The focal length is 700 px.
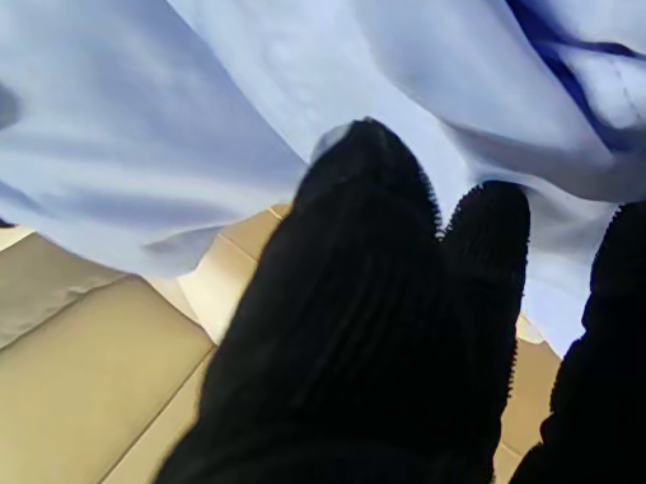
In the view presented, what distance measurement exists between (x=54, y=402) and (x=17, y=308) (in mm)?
145

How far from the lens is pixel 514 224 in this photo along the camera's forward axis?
125 millimetres

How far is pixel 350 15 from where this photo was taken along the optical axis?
12.7cm

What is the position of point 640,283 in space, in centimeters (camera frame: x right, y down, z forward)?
(5.8, 0.8, 12.0)

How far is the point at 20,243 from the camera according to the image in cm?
84.6

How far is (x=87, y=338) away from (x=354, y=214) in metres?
0.661

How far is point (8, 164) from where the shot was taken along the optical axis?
0.248 m

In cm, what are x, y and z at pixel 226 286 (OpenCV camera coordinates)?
(-7.7, 3.7, 64.8)

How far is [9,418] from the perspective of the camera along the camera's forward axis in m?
0.676

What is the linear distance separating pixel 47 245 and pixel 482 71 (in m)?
0.767

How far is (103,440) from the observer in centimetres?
61.5

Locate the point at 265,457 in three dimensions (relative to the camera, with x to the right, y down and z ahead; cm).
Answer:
(-0.4, 1.8, 6.2)

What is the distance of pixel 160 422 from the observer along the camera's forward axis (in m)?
0.601

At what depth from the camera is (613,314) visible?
0.395ft

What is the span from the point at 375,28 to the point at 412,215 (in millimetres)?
59

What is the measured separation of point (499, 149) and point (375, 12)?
35 millimetres

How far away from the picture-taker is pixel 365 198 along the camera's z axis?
7.8cm
